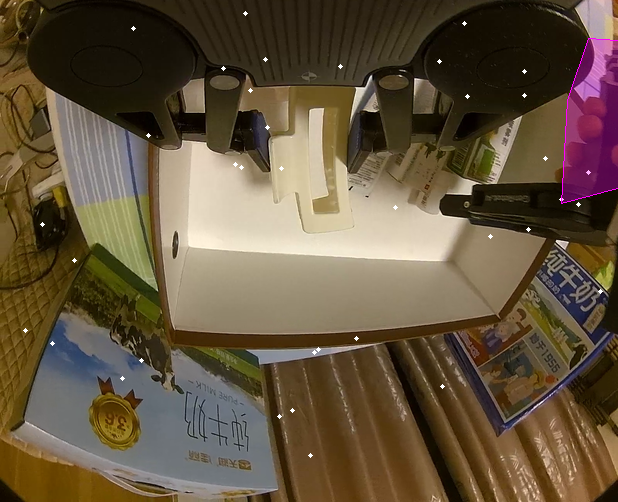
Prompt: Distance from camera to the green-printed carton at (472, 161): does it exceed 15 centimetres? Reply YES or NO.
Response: YES

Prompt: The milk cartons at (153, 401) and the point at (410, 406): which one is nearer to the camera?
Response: the milk cartons at (153, 401)

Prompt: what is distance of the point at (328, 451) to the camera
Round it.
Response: ~98 centimetres

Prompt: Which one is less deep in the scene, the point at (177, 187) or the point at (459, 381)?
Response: the point at (177, 187)

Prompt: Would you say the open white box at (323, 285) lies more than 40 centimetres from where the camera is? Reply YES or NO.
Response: NO

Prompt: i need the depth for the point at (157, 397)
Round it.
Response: ~20 centimetres

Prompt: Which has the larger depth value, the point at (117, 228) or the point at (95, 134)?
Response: the point at (117, 228)

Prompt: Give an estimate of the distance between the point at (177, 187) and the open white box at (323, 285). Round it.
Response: ~15 centimetres

